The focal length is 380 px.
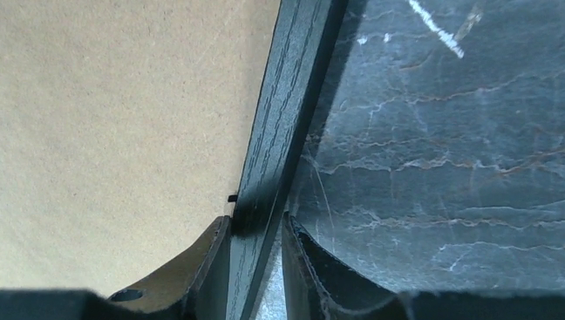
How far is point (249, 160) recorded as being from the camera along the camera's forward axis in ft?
0.471

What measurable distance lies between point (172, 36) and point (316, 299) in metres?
0.109

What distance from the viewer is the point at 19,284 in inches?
10.68

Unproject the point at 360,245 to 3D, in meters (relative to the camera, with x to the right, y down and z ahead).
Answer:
(0.030, 0.033, 0.145)

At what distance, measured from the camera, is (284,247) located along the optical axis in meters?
0.131

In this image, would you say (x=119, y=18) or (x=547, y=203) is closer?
(x=547, y=203)

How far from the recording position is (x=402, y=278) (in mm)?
143

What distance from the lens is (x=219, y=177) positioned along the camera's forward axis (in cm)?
15.3

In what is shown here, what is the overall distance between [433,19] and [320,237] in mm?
86

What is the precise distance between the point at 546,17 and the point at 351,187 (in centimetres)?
7.2

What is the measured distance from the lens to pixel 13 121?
0.194m

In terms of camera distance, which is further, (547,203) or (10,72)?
(10,72)

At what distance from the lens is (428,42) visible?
0.111m

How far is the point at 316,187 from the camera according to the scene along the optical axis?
14.4 cm

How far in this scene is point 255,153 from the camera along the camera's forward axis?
0.466ft

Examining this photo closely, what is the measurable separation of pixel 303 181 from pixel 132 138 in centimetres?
7.8

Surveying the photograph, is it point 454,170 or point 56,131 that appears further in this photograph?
point 56,131

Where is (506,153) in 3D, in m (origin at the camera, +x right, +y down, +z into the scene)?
(0.065, -0.002, 0.113)

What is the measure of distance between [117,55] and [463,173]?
13.5cm

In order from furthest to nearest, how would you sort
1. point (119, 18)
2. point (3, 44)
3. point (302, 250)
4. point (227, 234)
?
point (3, 44)
point (119, 18)
point (227, 234)
point (302, 250)

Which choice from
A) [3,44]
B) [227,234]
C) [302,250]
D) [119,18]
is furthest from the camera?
[3,44]

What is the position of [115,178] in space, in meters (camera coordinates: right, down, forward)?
(-0.081, 0.009, 0.177)
